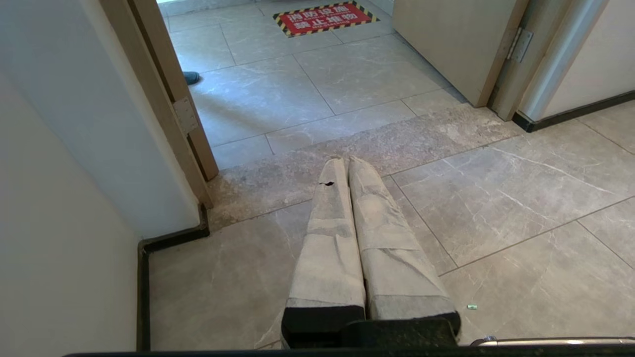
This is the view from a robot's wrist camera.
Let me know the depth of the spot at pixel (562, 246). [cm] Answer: Estimated at 86.9 cm.
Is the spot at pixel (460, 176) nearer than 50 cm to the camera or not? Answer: No
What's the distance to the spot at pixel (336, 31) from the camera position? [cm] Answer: Around 190.7 cm.
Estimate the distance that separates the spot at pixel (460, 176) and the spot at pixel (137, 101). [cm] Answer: Roughly 94.1 cm in a straight line.
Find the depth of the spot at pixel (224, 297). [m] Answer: I'd say 0.809 m.
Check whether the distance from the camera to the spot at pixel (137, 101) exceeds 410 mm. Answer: Yes
